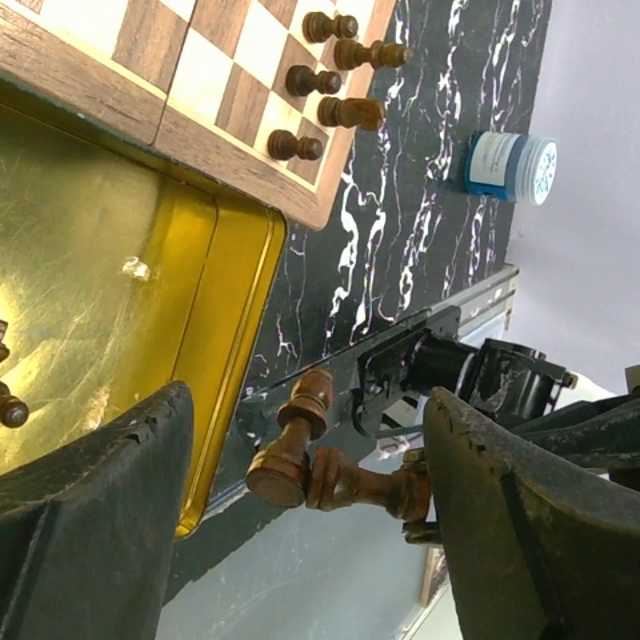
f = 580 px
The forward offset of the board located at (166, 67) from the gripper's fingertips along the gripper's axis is 0.152 m.
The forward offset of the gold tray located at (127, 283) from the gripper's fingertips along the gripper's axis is 0.111 m.
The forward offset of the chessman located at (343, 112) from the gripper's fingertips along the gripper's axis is 0.210 m.
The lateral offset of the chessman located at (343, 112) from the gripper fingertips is 0.018 m right.
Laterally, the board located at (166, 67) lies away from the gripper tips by 0.059 m left.
